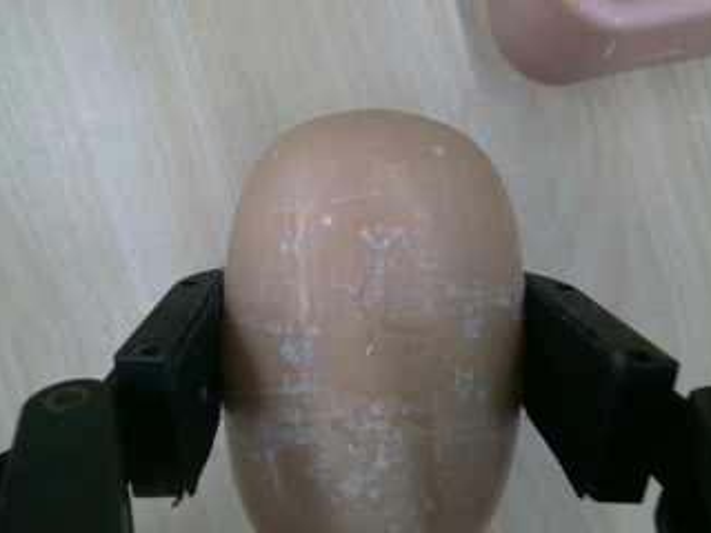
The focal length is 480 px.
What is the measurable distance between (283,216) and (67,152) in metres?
0.104

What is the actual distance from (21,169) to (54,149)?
0.038ft

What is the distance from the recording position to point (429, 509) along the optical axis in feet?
0.242

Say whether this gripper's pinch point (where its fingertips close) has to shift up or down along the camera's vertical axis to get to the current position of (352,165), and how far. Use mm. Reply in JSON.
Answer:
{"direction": "up", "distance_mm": 22}

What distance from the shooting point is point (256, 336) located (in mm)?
76

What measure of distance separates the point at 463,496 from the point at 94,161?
135mm

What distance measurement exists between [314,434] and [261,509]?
0.019 meters

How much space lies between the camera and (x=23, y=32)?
13.8cm

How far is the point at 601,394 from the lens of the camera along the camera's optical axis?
0.229ft

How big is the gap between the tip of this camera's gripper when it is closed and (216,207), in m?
0.060

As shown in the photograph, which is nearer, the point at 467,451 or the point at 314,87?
the point at 467,451

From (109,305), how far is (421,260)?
4.34 inches

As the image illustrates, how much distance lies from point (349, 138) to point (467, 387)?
0.043m

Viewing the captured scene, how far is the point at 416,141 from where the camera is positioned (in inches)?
3.06

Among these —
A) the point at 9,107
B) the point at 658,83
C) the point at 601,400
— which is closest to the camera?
the point at 601,400

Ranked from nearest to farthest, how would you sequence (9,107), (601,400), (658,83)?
1. (601,400)
2. (9,107)
3. (658,83)

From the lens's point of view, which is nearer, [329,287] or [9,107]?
[329,287]

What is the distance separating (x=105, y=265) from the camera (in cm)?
14.2

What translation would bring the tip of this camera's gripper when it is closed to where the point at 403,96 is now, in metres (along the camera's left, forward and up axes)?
(-0.014, 0.039, 0.060)

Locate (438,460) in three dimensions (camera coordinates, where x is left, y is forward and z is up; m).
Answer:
(-0.013, 0.074, -0.029)

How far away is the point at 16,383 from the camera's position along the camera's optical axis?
0.140 meters

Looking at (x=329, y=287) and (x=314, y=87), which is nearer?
(x=329, y=287)

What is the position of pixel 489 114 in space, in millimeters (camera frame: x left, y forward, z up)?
(-42, 155, 48)

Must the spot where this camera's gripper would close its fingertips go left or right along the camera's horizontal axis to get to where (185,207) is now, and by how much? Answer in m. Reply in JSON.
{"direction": "left", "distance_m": 0.053}

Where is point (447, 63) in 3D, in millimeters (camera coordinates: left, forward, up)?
(-29, 154, 64)

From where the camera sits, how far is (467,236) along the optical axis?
0.076 meters

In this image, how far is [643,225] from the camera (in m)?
0.162
